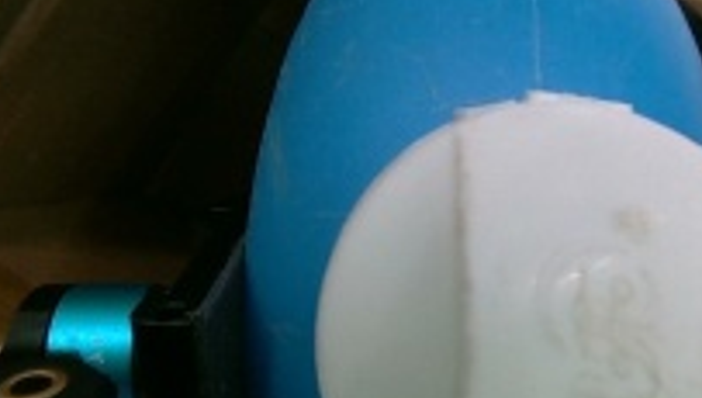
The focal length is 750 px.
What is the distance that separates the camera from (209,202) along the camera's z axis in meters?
0.27

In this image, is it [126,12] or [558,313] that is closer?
[558,313]

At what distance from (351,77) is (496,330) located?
3.5cm

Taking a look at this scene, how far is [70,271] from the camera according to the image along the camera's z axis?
153 mm

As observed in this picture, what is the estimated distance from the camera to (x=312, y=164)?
0.266ft

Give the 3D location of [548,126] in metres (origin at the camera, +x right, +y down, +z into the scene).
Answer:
(0.017, -0.006, 0.063)

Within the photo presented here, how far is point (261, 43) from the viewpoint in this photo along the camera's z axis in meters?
0.26

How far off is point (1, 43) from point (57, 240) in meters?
0.06

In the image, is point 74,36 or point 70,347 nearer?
point 70,347

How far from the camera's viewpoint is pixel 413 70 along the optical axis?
0.254 ft

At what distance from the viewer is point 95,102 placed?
0.17 metres

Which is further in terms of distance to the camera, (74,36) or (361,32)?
(74,36)

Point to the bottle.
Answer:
(458,109)

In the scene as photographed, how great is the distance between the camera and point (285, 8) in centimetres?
26.2

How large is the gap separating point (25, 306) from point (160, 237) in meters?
0.14

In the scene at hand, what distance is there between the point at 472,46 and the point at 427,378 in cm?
3.4

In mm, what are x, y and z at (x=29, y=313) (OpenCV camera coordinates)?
(-34, 12, 83)

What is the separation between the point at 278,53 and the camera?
263 millimetres
